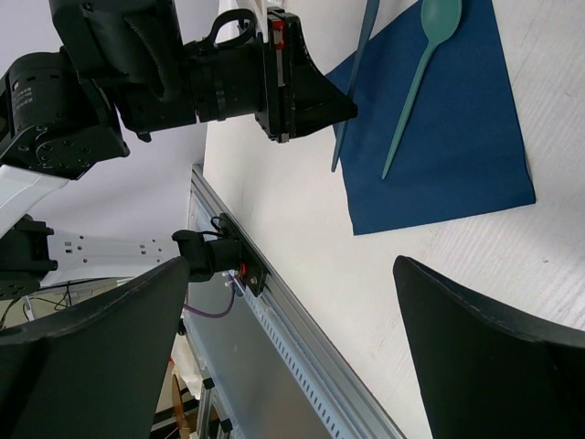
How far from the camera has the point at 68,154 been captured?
0.26 meters

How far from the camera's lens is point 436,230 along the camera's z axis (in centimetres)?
33.3

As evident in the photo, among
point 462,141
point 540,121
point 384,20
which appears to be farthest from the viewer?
point 384,20

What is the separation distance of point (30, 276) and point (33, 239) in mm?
47

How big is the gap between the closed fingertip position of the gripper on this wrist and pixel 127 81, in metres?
0.18

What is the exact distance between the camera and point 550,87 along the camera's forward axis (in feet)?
0.80

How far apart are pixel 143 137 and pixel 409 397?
373 mm

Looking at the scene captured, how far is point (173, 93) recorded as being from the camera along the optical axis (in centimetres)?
24.9

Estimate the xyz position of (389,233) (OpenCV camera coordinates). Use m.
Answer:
(0.103, 0.010, 0.382)

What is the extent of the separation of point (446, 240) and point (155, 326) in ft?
0.92

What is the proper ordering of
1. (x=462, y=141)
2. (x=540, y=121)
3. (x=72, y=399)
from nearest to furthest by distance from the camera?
(x=72, y=399) < (x=540, y=121) < (x=462, y=141)

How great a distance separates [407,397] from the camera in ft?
1.27

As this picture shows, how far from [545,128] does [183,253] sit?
0.52m

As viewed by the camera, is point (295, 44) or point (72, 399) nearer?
point (72, 399)

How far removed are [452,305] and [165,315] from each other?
0.09 m

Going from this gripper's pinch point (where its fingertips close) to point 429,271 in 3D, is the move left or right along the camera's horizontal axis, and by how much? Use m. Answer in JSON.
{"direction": "right", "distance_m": 0.048}

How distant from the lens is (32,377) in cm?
6.2

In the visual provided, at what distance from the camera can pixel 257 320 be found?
26.78 inches

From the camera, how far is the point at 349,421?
1.560 ft

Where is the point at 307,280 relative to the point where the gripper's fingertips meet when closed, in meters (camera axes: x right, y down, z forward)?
(0.022, 0.064, 0.374)

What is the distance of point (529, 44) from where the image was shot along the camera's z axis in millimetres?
253

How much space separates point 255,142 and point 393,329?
380mm

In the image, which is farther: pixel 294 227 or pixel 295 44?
pixel 294 227

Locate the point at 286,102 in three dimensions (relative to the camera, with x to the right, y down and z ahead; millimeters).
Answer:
(-6, -101, 297)

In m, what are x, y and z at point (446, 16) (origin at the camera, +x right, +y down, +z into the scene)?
(0.125, -0.171, 0.289)

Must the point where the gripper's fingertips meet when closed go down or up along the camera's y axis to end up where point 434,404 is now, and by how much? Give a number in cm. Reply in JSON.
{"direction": "down", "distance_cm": 3.8}

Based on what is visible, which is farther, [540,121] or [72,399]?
[540,121]
